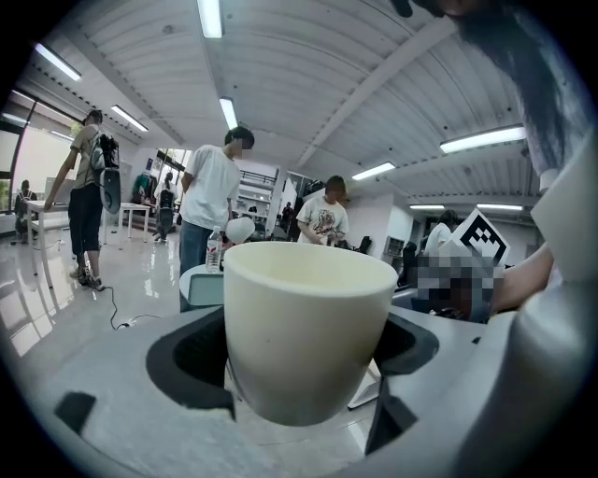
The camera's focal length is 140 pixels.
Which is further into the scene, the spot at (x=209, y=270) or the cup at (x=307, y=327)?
Ranking the spot at (x=209, y=270) and the cup at (x=307, y=327) by depth, the farther comes out as the spot at (x=209, y=270).
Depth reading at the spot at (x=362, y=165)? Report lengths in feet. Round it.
Along the camera's viewing axis, the spot at (x=362, y=165) is 11 feet out.
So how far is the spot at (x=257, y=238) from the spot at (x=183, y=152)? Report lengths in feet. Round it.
The distance from the spot at (x=257, y=238) to the spot at (x=183, y=152) is 15 feet.
